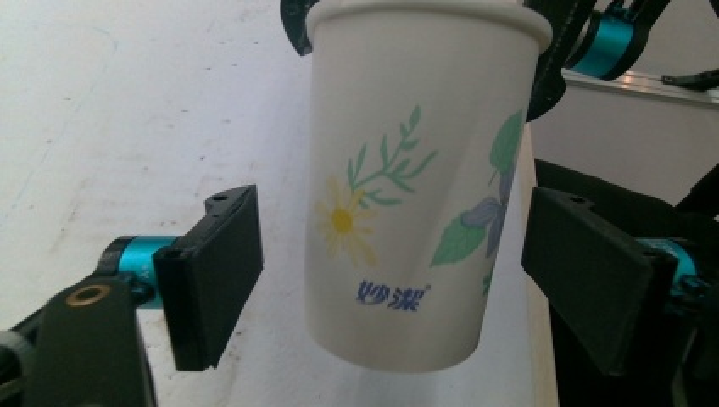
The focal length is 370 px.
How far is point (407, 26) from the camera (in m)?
0.072
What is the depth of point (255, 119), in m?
0.250
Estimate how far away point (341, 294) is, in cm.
8.9
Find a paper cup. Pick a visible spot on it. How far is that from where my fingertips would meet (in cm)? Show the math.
Where the fingertips would meet: at (391, 227), depth ≈ 11.4 cm
Paper cup: at (423, 63), depth ≈ 7.3 cm
Forward = object depth - fingertip depth = 7.3 - 11.4 = -4.1 cm
Right of the fingertips ≈ 0.3 cm
Down from the fingertips ≈ -3.5 cm
Straight-line distance = √(forward² + right² + down²) = √((-4.1)² + 0.3² + (-3.5)²) = 5.4 cm
